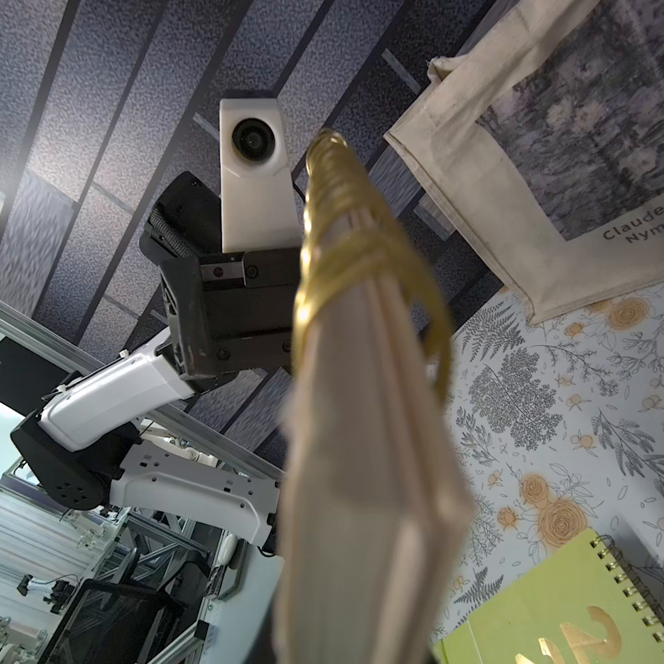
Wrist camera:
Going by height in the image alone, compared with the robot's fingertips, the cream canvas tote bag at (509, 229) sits higher.
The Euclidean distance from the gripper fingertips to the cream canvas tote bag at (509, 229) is 0.442m.
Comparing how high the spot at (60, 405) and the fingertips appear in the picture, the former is higher.
